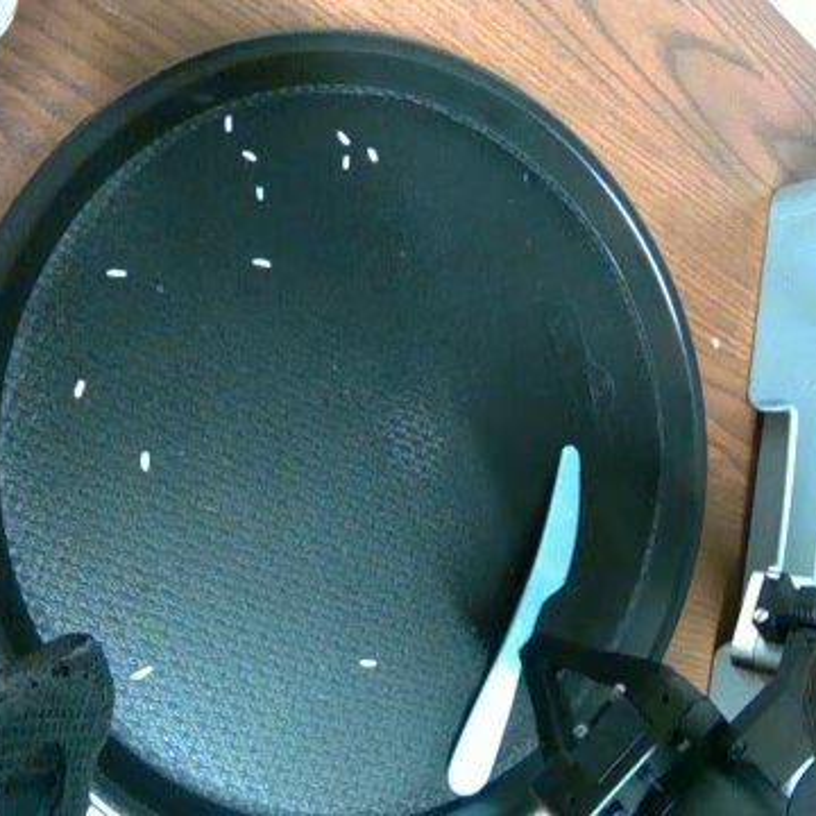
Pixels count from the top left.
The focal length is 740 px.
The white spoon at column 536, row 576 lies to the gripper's right.
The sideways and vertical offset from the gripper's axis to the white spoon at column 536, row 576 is 3.9 centimetres right and 16.6 centimetres down.
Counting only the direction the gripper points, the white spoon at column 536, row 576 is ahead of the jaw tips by 22.6 centimetres.
